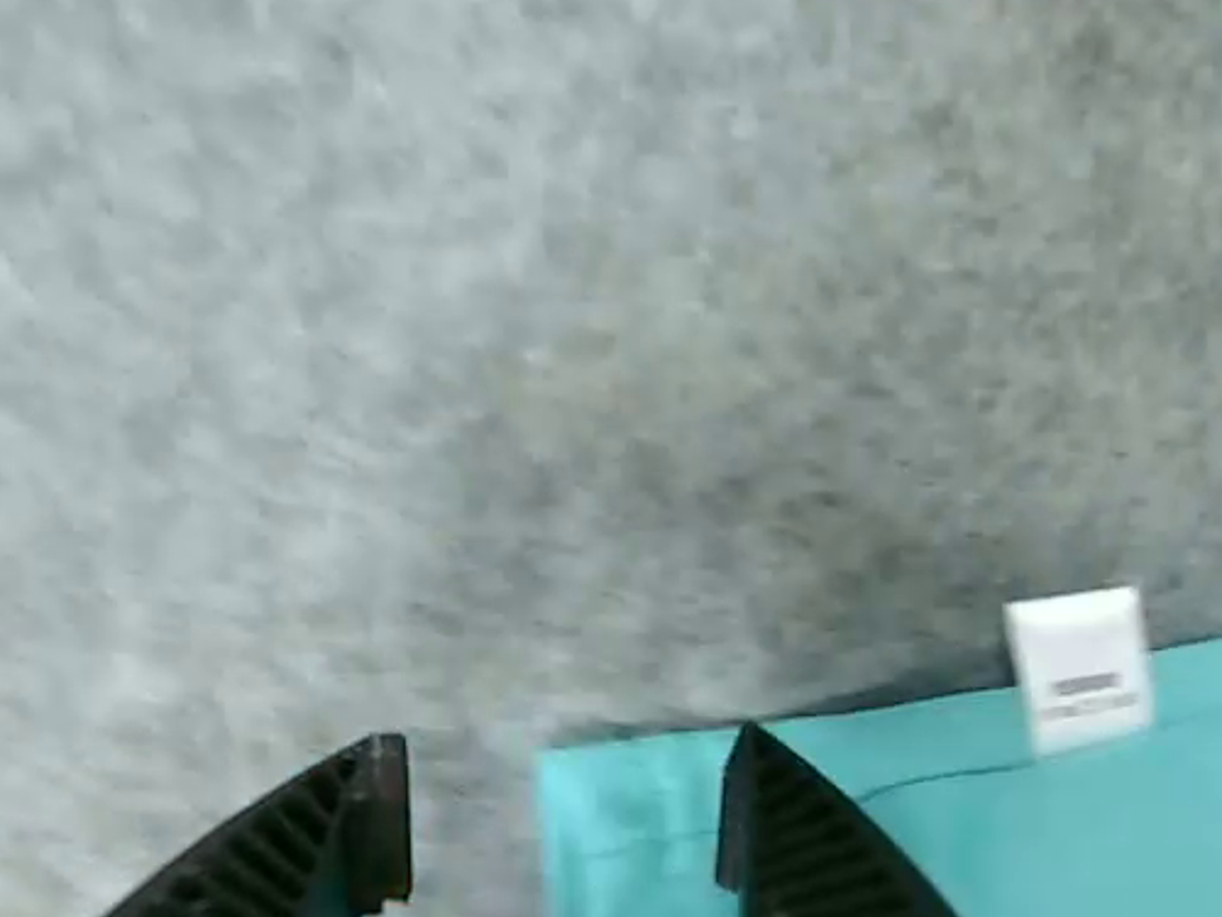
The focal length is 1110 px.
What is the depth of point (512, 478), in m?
0.130
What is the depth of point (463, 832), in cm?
14.9
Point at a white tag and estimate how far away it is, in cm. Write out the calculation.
Pixel: (1071, 668)
Edge pixels: (1014, 681), (1149, 659)
Span in pixels = sqrt((1149 - 1014)^2 + (681 - 659)^2) = 137 px
Physical span: about 1.6 cm
Depth = focal length * physical span / span in pixels = 1110 * 1.6 / 137 = 13.0 cm
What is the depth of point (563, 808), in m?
0.146
